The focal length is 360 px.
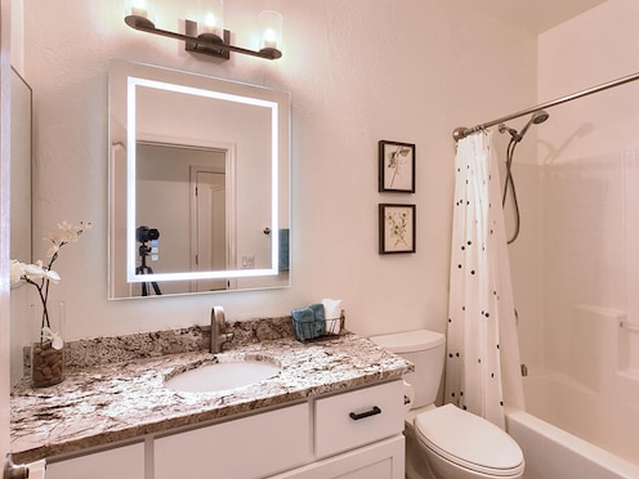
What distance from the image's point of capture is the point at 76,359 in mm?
1233

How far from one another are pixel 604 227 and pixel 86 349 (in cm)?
266

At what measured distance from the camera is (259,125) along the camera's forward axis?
5.21 feet

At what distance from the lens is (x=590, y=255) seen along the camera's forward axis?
7.04ft

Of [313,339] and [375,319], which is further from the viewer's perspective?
[375,319]

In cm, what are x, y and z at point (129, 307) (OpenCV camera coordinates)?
(-72, 26, 135)

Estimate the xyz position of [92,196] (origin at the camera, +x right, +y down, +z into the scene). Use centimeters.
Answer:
(-82, -15, 130)

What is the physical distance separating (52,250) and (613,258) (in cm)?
269

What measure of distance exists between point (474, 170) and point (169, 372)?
67.5 inches

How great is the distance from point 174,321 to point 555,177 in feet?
8.04

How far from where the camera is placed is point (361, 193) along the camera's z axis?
5.95 ft

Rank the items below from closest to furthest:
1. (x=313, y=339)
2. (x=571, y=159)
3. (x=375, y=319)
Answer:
(x=313, y=339), (x=375, y=319), (x=571, y=159)

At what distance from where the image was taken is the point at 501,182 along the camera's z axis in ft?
7.57

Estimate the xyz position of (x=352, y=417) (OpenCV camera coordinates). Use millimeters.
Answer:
(106, 575, 1135)

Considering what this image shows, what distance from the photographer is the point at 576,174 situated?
2.24m

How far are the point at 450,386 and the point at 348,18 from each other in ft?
6.64

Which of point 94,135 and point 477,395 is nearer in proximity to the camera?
point 94,135

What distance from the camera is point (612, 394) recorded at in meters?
1.98

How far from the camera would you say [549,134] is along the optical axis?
241cm

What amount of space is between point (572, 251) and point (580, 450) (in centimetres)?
122

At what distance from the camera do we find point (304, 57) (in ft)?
5.53

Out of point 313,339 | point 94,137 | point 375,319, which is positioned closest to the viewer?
point 94,137

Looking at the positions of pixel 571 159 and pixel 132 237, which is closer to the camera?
pixel 132 237
